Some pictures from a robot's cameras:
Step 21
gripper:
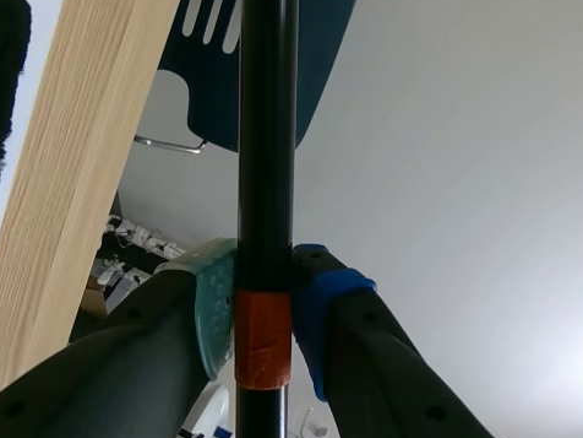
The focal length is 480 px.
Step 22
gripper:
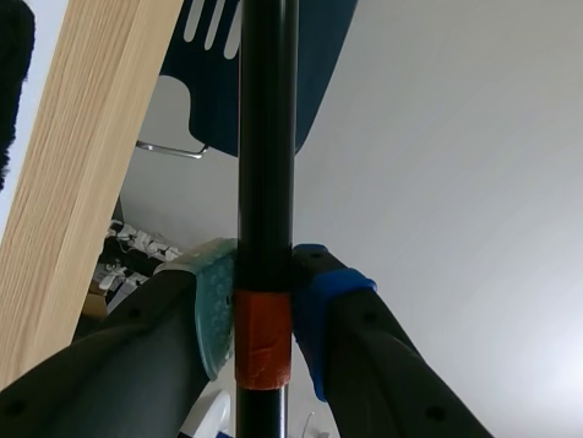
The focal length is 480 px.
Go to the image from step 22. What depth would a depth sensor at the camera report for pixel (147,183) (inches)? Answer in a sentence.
Pixel (147,183) appears at a camera distance of 65.7 inches.

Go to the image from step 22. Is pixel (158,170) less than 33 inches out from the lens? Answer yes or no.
No.

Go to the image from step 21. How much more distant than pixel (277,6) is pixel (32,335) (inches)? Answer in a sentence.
How much farther pixel (32,335) is than pixel (277,6) from the camera: 14.5 inches.

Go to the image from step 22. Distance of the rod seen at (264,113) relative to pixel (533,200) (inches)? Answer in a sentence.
A straight line from pixel (533,200) to the rod seen at (264,113) would be 50.8 inches long.

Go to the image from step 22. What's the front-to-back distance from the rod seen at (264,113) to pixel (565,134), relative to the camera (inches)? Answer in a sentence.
The front-to-back separation from the rod seen at (264,113) back to pixel (565,134) is 39.4 inches.

